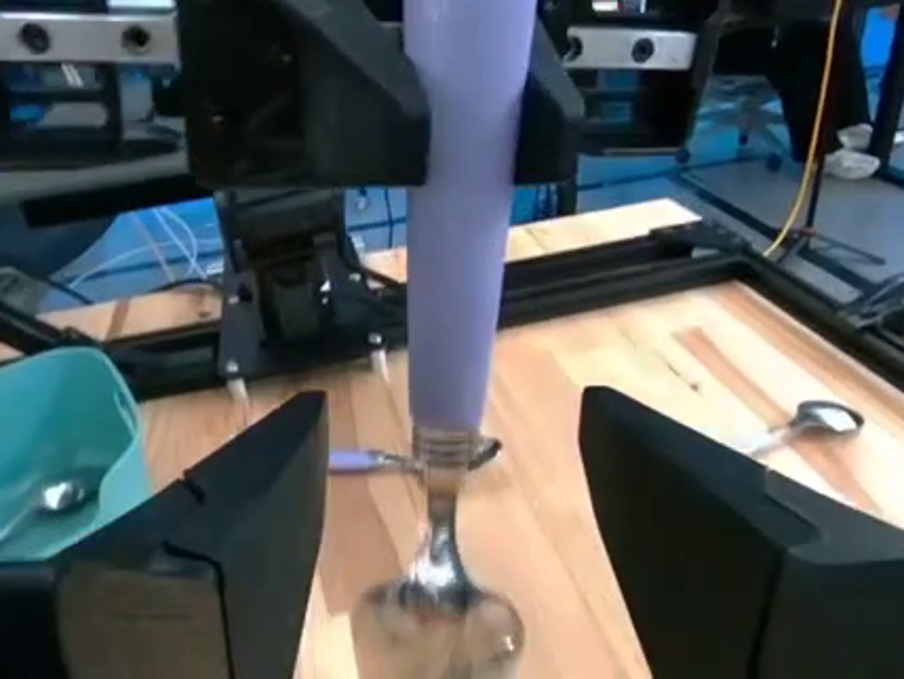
**Question:** To crop this photo so the silver spoon at x=66, y=492 is cut out but the lavender-handled metal spoon at x=350, y=460 stays in, which side should be trimmed: left or right?
**Answer:** left

**Question:** Which side edge of the image does the silver spoon at x=66, y=492 manage to be nearer to than the lavender-handled metal spoon at x=350, y=460, right or left?
**Answer:** left

